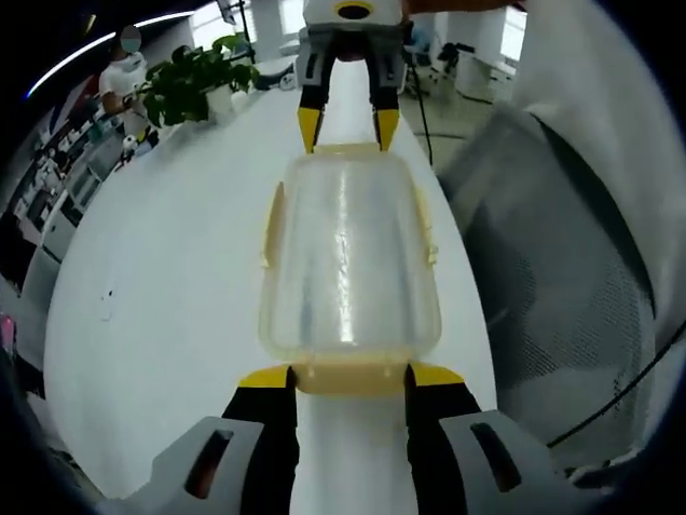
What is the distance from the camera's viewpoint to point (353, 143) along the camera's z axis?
39.7 cm

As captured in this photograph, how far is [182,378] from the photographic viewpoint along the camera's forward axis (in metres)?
0.195

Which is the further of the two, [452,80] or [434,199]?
[452,80]

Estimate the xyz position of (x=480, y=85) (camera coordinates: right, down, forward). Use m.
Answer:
(2.058, -2.613, 2.244)

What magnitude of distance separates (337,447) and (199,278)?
26.3 cm

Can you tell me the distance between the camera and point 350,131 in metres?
0.424

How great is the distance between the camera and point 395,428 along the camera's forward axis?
169mm

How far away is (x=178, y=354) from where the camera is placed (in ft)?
0.691

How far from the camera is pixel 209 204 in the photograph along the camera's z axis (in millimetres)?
337

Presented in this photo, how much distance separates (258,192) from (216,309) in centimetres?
19.3

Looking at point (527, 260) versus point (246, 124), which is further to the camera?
point (246, 124)

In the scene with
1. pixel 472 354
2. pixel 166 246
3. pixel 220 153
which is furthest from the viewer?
pixel 220 153

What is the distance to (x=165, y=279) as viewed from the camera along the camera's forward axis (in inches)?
10.49

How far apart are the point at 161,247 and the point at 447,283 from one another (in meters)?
0.436

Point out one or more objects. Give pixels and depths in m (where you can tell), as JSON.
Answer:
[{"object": "potted plant", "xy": [193, 85]}, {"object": "white table", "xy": [160, 280], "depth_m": 0.266}, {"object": "mesh office chair", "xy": [560, 269]}, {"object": "clear plastic food container", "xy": [348, 258]}]

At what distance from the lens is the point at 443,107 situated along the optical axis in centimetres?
218.2

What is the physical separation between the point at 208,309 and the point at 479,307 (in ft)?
1.059

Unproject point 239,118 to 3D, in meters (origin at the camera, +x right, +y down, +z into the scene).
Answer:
(-0.304, -0.407, 0.530)
